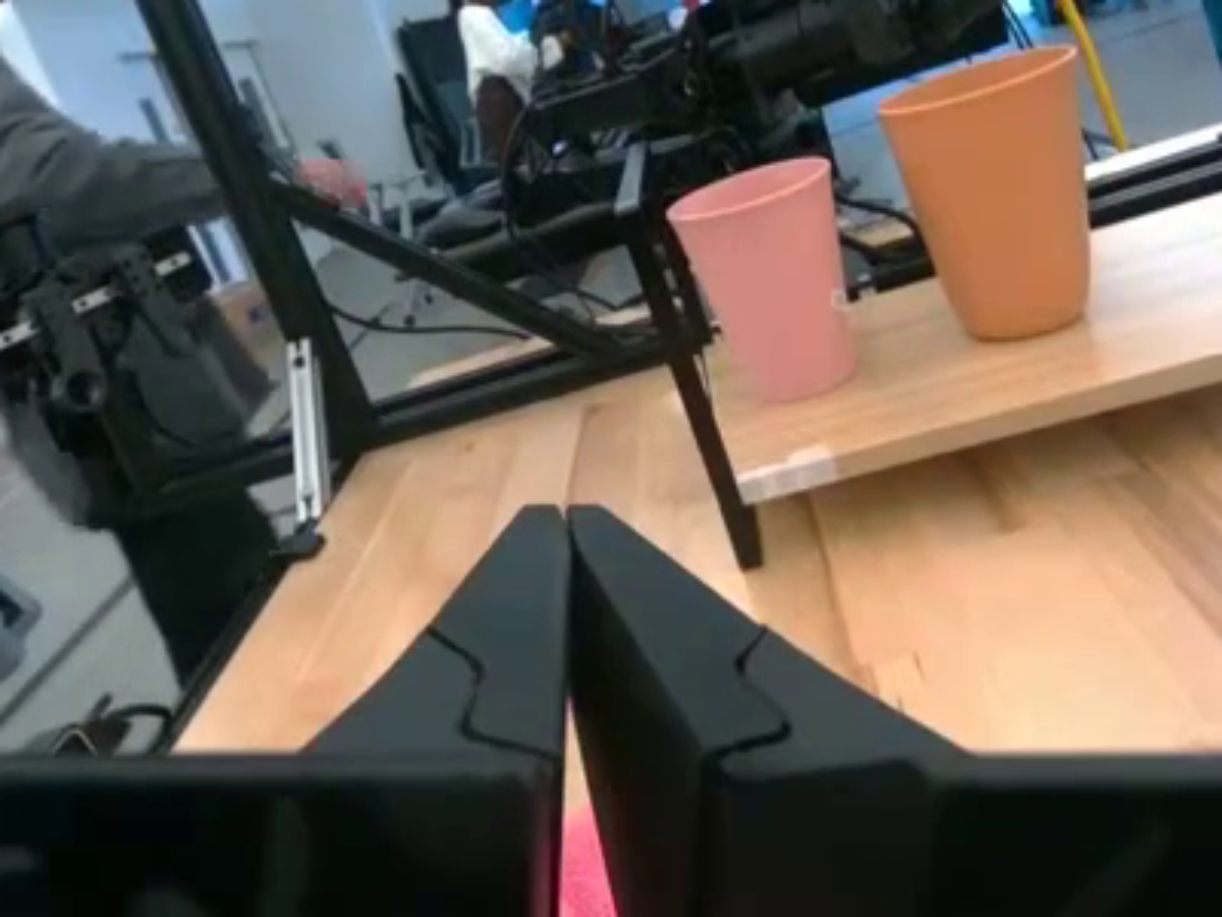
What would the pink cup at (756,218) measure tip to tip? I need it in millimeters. Roughly 123 millimeters.
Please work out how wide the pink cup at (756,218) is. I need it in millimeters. 65 millimeters
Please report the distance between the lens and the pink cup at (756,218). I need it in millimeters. Approximately 465 millimeters.
